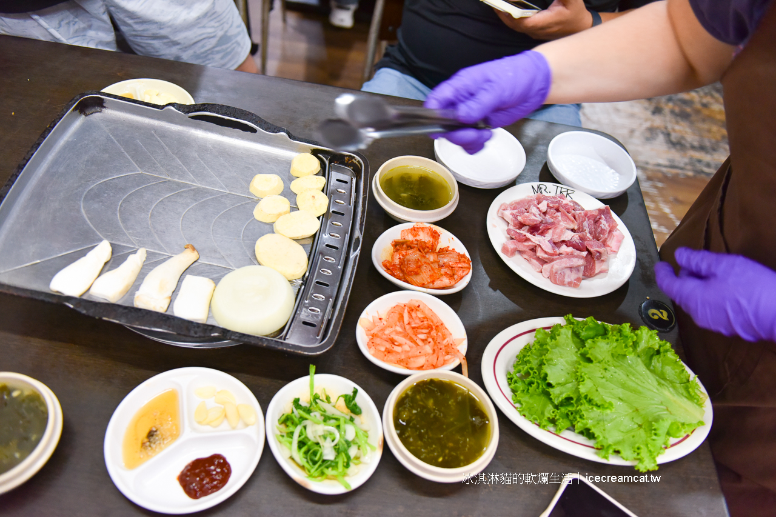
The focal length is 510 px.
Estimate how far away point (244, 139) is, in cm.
62.3
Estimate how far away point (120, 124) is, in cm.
60.8
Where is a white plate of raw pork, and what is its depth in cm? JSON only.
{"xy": [562, 239], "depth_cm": 63.7}
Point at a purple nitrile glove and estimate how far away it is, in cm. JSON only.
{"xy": [492, 96], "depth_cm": 58.1}
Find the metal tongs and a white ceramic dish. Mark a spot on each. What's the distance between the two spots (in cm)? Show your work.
Metal tongs: at (382, 121), depth ≈ 48.6 cm
White ceramic dish: at (567, 437), depth ≈ 50.5 cm
Difference in the image plane ≈ 35.5 cm
Depth difference = 50.5 − 48.6 = 1.9 cm
Total distance = √(difference in the image plane² + depth difference²) = √(35.5² + 1.9²) = 35.6 cm
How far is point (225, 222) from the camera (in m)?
0.569
